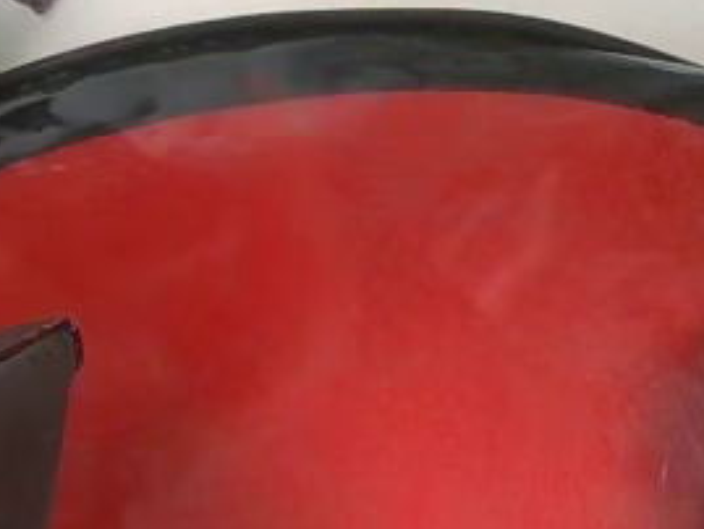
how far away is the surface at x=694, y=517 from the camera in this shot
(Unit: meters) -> ~0.098 meters
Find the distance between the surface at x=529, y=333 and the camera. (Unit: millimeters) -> ~108 millimeters
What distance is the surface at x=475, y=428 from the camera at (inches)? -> ~4.1 inches
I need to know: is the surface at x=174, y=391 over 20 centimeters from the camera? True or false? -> False
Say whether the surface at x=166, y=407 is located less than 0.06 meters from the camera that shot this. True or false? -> False
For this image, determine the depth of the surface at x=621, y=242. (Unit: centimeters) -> ~11.2 centimeters
